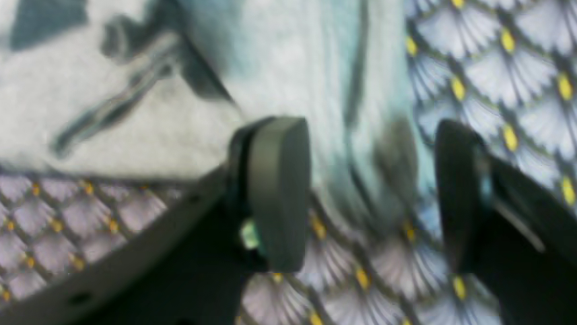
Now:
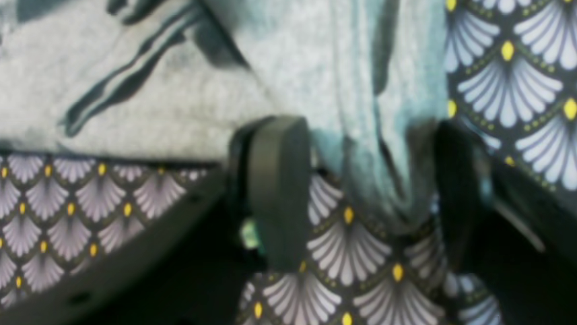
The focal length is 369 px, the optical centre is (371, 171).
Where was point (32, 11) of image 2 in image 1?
[25, 42]
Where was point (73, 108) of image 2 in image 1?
[63, 132]
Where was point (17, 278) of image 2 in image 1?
[5, 291]
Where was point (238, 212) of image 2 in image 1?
on the gripper
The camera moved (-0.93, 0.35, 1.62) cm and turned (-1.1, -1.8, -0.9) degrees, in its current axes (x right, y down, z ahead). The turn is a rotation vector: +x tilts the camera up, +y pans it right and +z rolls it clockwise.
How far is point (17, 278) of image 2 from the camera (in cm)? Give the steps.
Same point in image 1: (5, 291)
Lens distortion: small
With the camera's turn undone = (5, 291) rotated by (1.1, 1.8, 0.9) degrees = (28, 274)
Shift in x = 28 - 17 = 11 px
Pixels from centre = 28 - 371 = -343 px
Depth = (focal length × move right - pixels from centre × move ahead) / shift = (369 × (-0.93) - (-343) × 1.62) / 11 = (-343.17 - (-555.66)) / 11 = 212.49 / 11 = 19.3 cm
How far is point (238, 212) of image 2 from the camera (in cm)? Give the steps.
Same point in image 1: it moves with the camera, so can't triangulate
Depth by eye ≈ 8.5 cm
